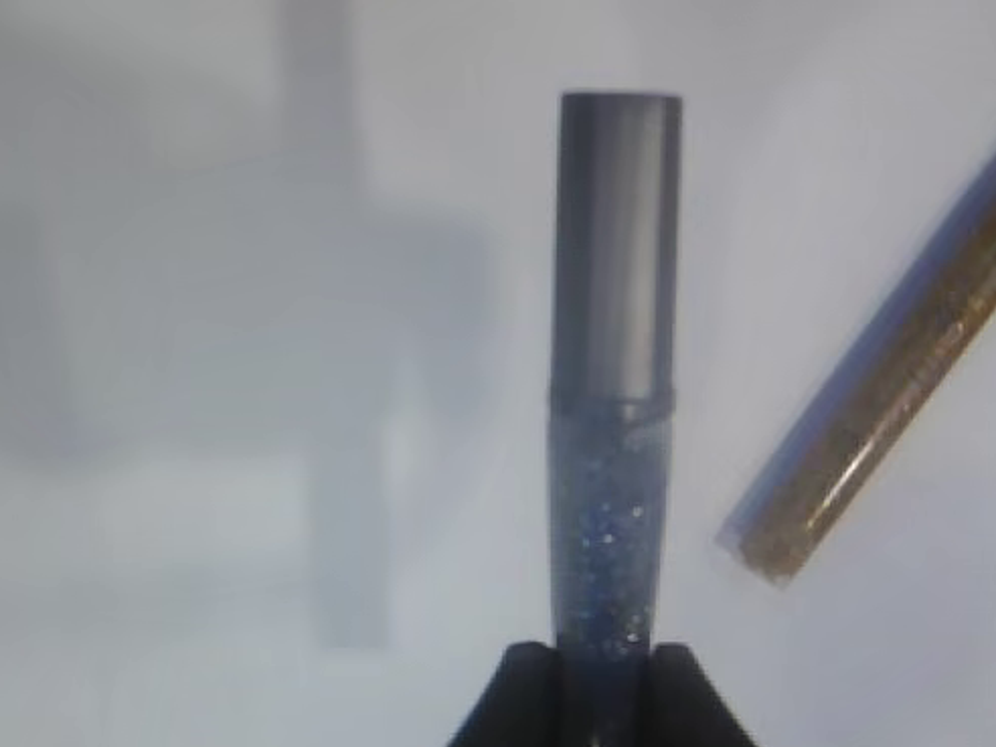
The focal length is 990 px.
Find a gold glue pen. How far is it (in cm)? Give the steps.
Location: (914, 359)
Opposite edges: (922, 297), (975, 337)
Span in the image = √((975 - 922)² + (337 - 297)²) = 66 px
Actual span ≈ 1.3 cm
Depth = focal length · actual span / span in the image = 990 · 1.3 / 66 = 19.5 cm
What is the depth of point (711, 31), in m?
0.191
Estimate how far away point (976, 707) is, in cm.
24.4
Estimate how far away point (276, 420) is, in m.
0.200
